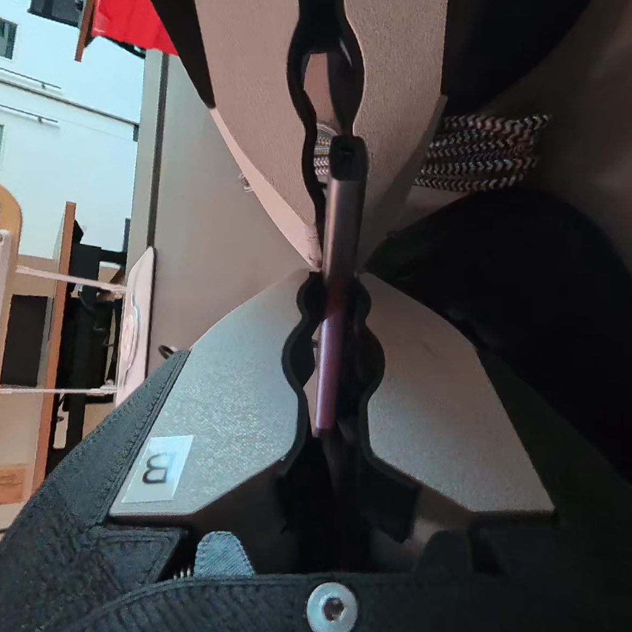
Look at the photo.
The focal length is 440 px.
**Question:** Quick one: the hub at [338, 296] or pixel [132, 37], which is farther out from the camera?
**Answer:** pixel [132, 37]

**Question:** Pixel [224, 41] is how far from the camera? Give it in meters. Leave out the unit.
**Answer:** 0.112

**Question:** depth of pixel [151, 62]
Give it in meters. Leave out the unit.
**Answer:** 0.753

